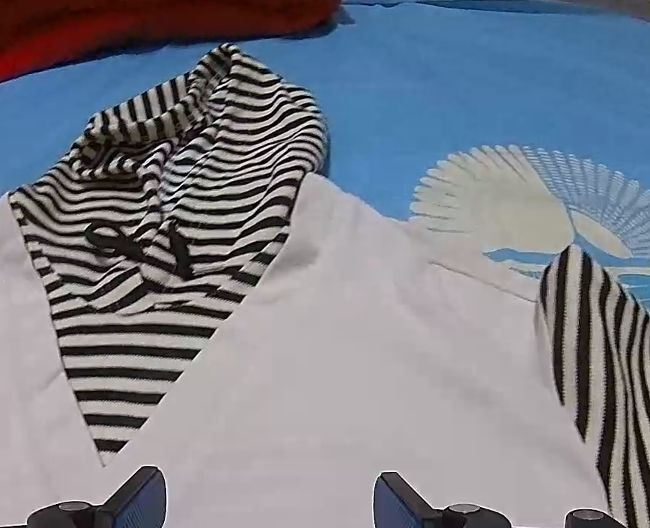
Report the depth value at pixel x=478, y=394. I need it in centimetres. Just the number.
28.3

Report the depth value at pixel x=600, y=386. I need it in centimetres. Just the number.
27.3

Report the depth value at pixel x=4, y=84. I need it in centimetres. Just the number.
66.6

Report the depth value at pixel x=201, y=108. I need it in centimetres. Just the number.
50.0

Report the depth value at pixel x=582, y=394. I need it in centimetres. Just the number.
27.3

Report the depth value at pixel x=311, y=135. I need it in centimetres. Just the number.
44.4

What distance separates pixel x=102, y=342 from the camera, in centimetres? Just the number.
31.6

